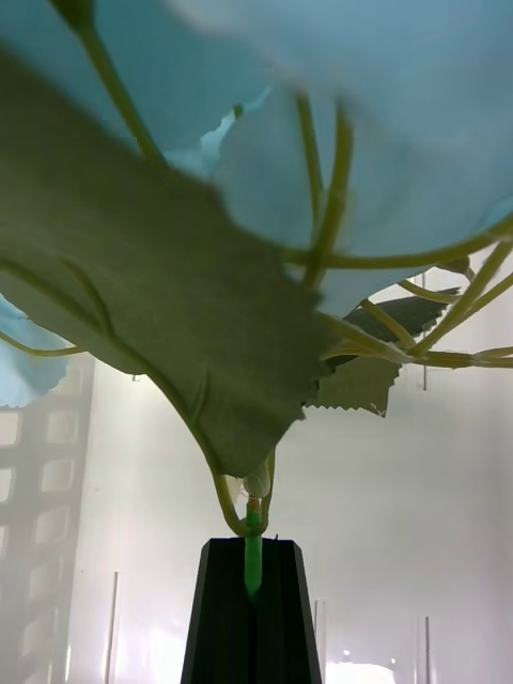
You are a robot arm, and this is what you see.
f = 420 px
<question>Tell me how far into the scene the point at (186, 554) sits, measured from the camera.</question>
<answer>222 millimetres.</answer>
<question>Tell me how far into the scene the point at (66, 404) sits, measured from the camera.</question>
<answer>234 millimetres.</answer>
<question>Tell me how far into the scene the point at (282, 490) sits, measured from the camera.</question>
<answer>218 millimetres.</answer>
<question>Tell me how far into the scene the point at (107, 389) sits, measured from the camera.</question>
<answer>246 millimetres.</answer>
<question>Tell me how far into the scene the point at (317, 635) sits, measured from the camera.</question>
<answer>203 millimetres.</answer>
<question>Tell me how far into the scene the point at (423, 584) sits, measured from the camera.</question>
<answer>198 millimetres.</answer>
